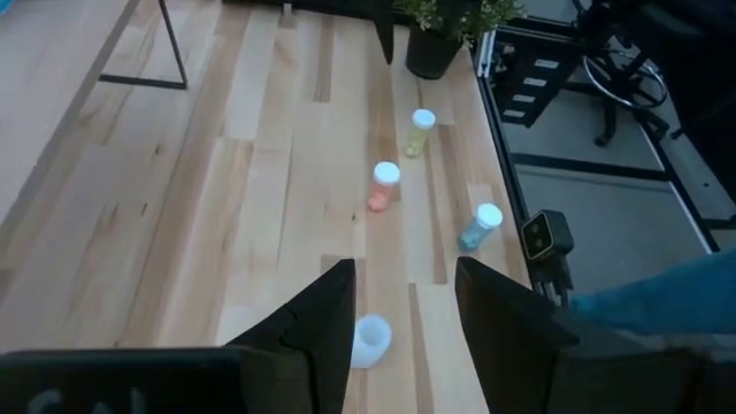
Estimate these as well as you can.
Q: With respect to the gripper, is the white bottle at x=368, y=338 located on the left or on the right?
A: Left.
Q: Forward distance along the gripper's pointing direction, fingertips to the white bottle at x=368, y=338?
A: About 14.3 centimeters.
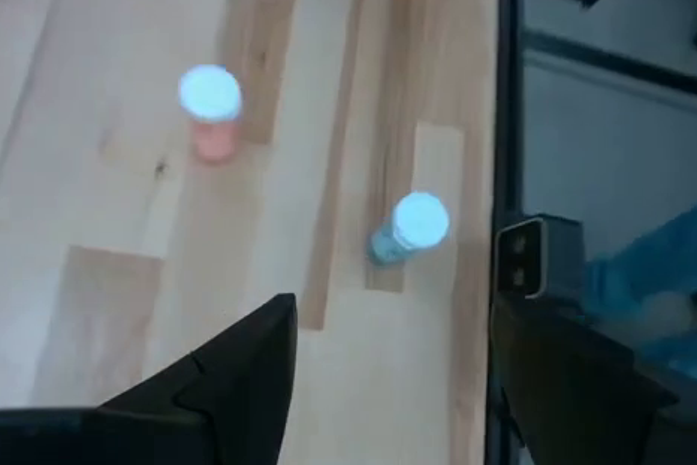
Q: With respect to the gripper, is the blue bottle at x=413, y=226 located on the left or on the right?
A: Right.
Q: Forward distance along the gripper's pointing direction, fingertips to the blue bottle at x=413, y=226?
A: About 11.6 centimeters.
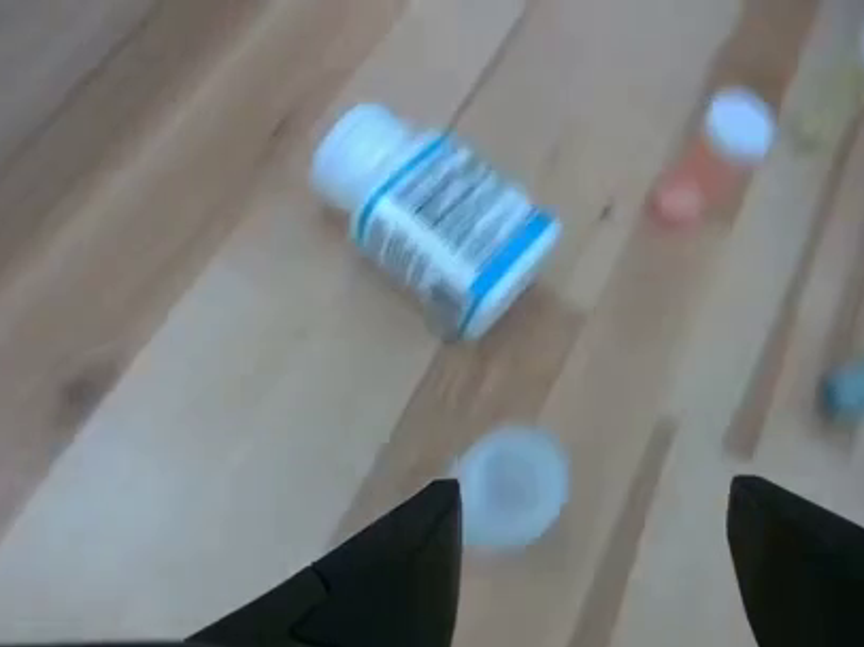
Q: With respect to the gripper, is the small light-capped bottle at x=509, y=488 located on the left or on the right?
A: Left.
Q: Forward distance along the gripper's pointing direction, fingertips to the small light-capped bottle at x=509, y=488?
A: About 7.7 centimeters.
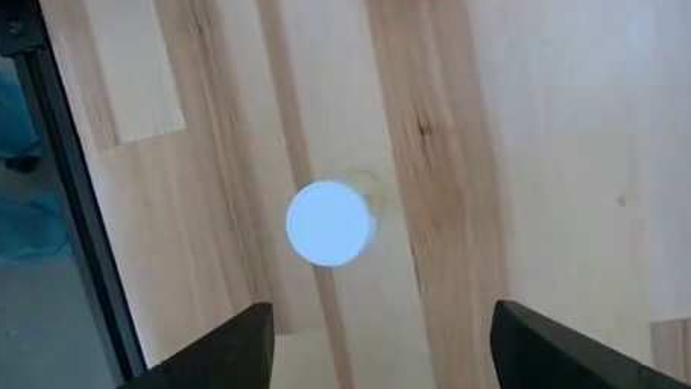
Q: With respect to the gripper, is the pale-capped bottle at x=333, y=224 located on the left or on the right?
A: Left.
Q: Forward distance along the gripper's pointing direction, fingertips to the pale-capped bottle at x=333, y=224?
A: About 4.6 centimeters.
